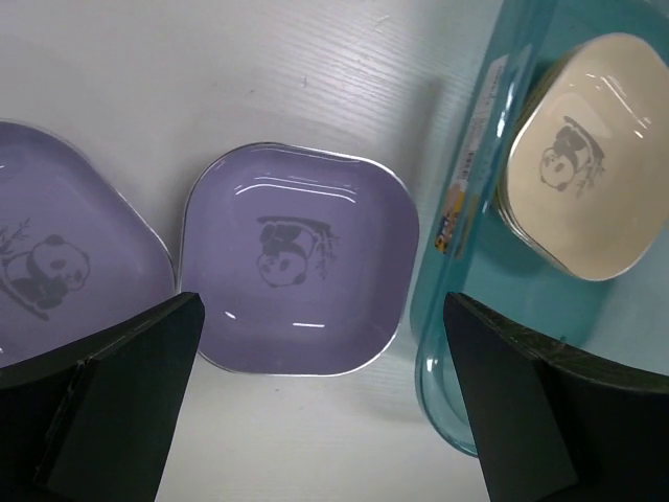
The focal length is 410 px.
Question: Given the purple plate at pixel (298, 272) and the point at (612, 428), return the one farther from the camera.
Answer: The purple plate at pixel (298, 272) is the more distant one.

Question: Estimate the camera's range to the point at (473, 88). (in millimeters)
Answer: I'd estimate 289 mm.

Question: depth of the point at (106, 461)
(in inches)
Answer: 3.5 in.

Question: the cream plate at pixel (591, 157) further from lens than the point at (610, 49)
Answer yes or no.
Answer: yes

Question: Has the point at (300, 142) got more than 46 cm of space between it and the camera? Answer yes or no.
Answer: no

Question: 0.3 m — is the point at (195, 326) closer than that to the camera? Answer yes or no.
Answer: yes

